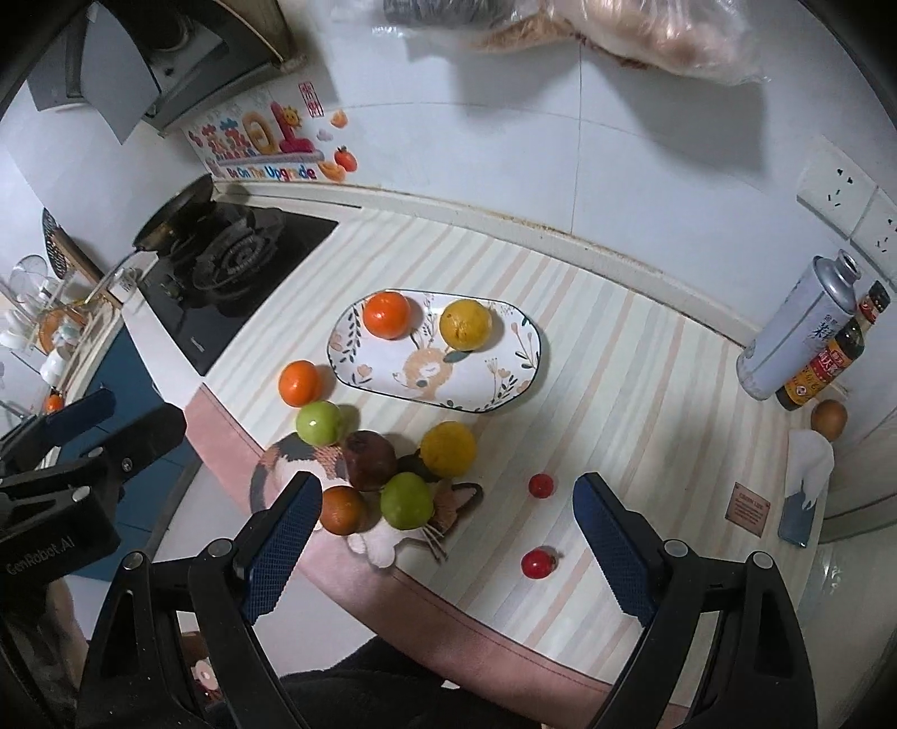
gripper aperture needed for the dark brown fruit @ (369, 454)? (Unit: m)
~0.053 meters
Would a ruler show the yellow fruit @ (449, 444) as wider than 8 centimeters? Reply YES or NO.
NO
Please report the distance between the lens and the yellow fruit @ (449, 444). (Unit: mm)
~345 millimeters
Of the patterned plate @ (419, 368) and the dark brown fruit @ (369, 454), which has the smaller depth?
the dark brown fruit
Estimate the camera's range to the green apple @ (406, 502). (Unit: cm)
~32.5 centimeters
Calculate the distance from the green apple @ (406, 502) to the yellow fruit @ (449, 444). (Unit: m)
~0.073 meters
